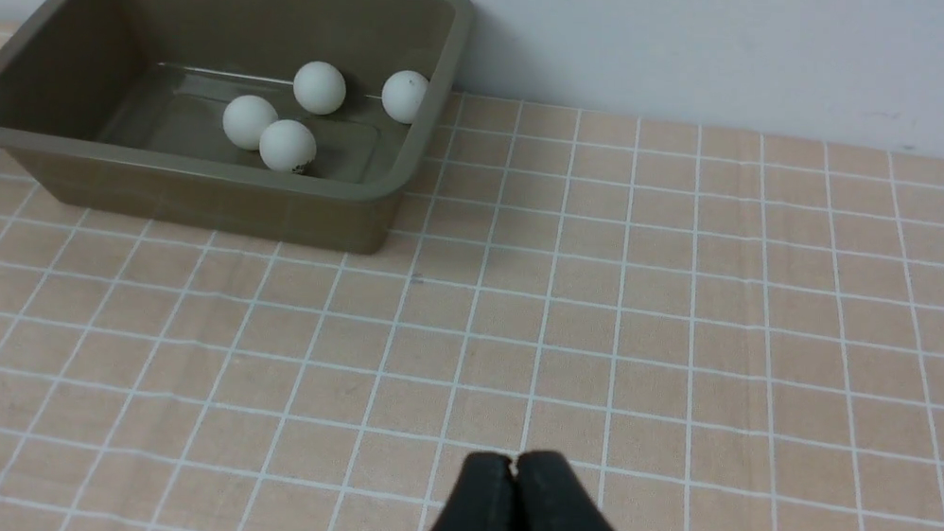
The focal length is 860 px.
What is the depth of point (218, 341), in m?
0.546
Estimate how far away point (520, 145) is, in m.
0.664
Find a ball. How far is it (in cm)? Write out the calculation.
Pixel: (318, 79)
Endpoints: (319, 61), (319, 114)
Apparent size = 114 - 61 = 53 px
Real size ~ 3.9 cm
Depth = focal length * real size / apparent size = 860 * 3.9 / 53 = 63.3 cm
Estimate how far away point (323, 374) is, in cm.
53.1
